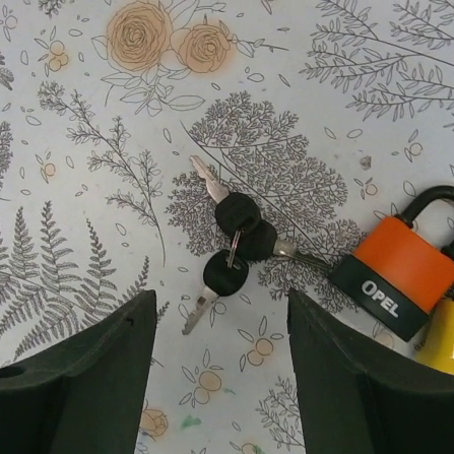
### When pixel columns are numbered from the right, which object has the smaller column index, the orange padlock located at <397, 276> or the key located at <222, 281>?
[A] the key
[B] the orange padlock
[B] the orange padlock

### After a horizontal flip of the picture, which one should I tell a viewer is the rightmost, the orange padlock located at <397, 276> or the key located at <222, 281>?
[A] the orange padlock
[B] the key
[B] the key

